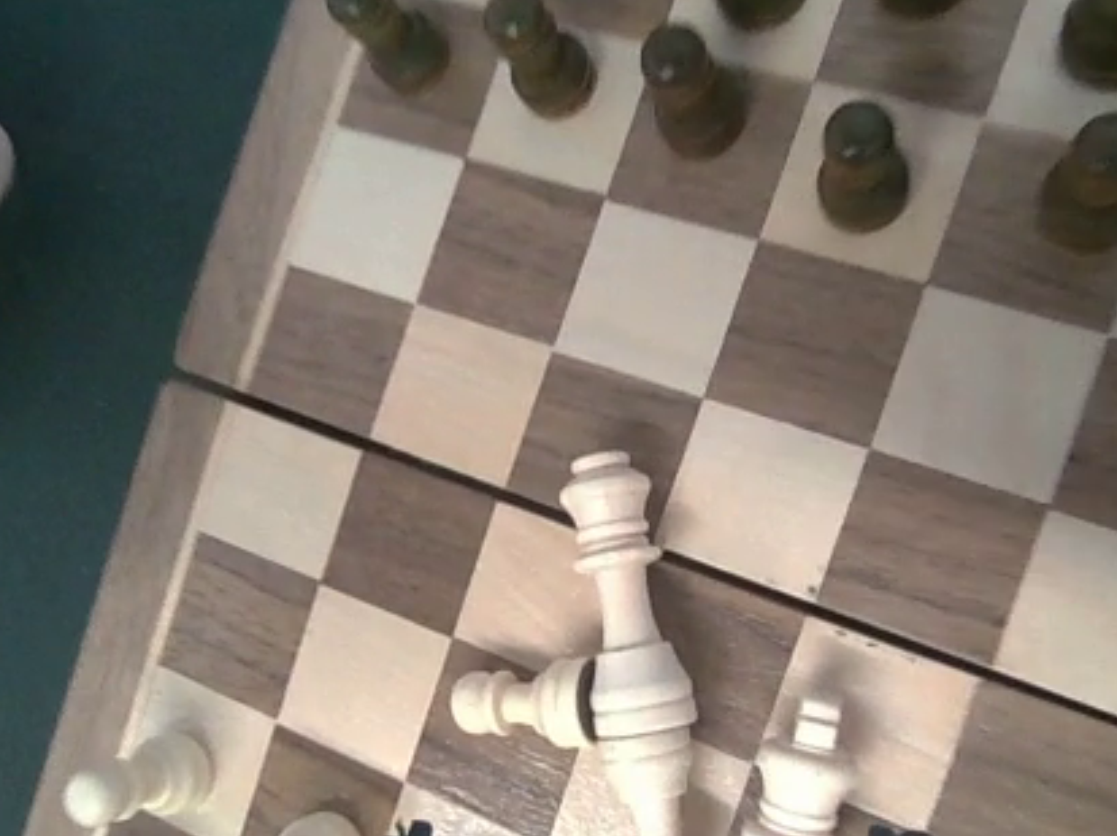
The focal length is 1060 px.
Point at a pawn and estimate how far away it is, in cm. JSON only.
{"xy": [550, 58], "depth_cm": 18.6}
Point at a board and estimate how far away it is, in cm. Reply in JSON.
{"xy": [1077, 537], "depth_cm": 17.1}
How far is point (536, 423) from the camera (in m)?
0.199
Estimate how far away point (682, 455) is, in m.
0.190
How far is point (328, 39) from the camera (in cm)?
21.6
